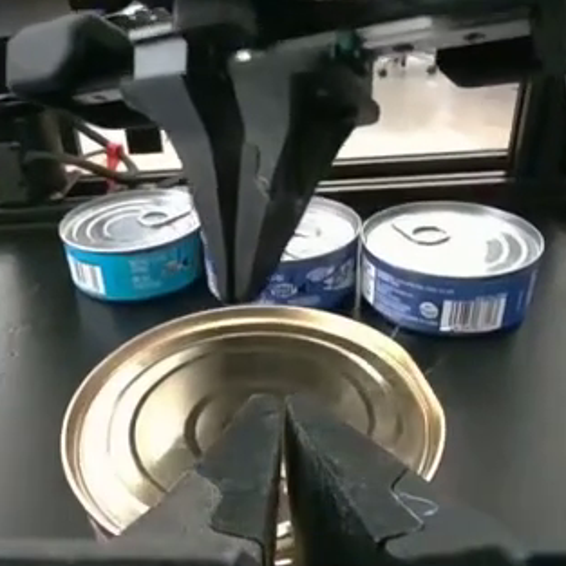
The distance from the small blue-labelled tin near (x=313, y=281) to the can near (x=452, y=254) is 66 mm.
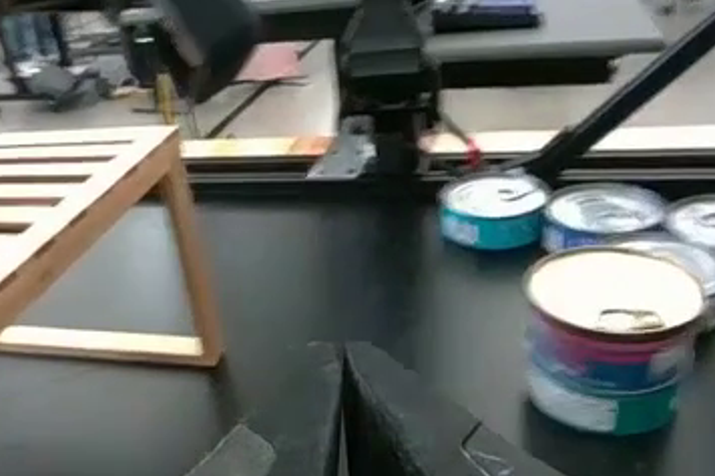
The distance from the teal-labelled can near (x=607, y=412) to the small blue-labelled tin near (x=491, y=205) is 235 mm.
